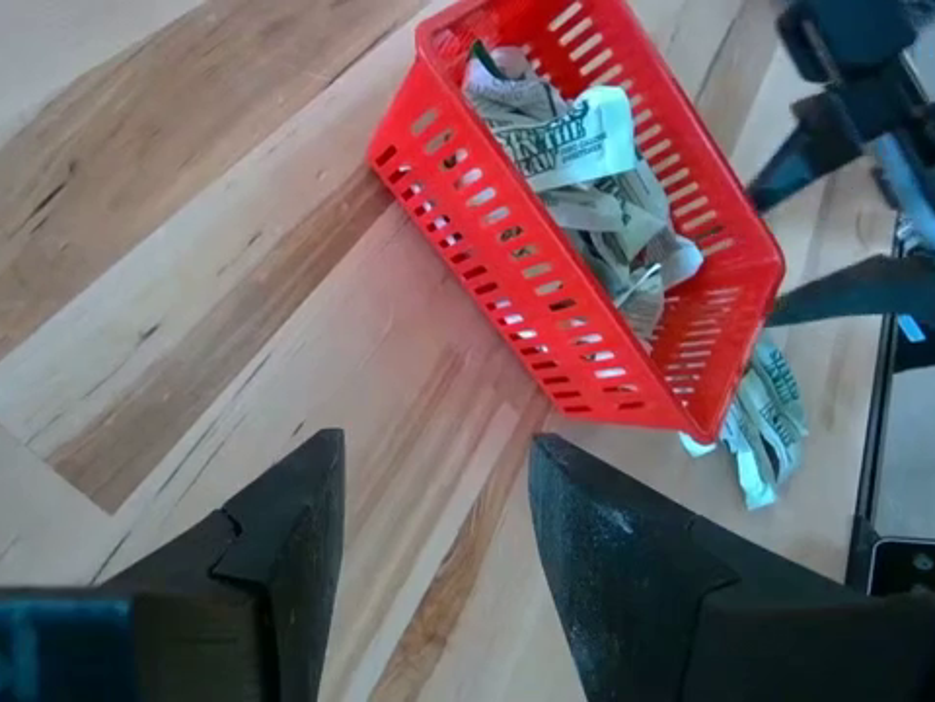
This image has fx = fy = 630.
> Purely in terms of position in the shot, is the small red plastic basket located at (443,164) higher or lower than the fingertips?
higher
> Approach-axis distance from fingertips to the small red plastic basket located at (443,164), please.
4.1 inches
